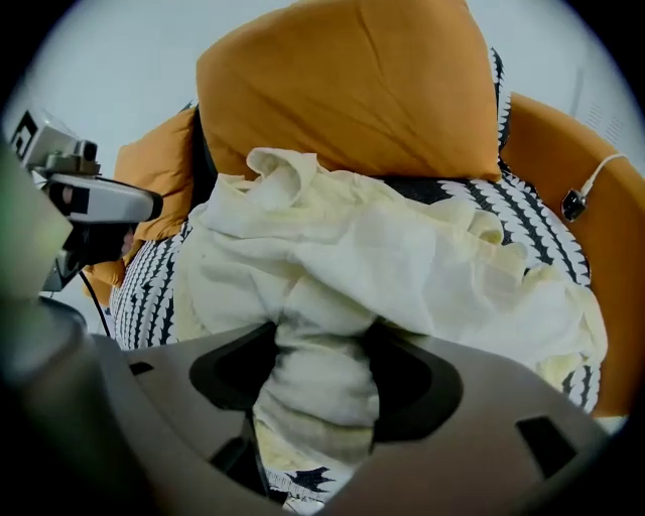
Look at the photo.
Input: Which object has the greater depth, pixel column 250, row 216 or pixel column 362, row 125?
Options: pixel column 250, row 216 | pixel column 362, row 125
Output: pixel column 362, row 125
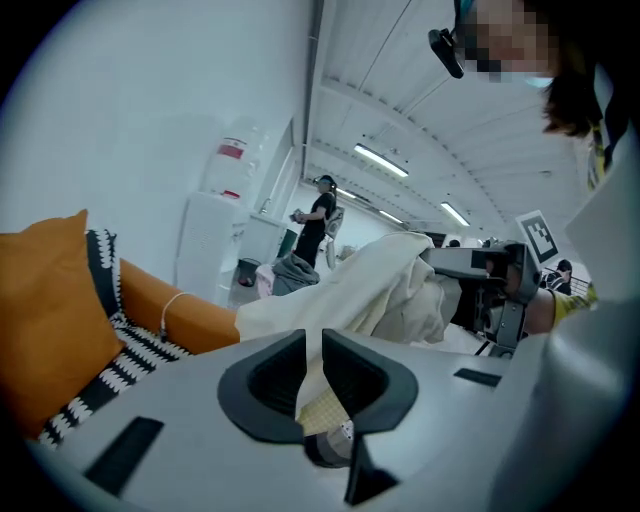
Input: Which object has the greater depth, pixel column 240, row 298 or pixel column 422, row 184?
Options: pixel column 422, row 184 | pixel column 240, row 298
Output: pixel column 422, row 184
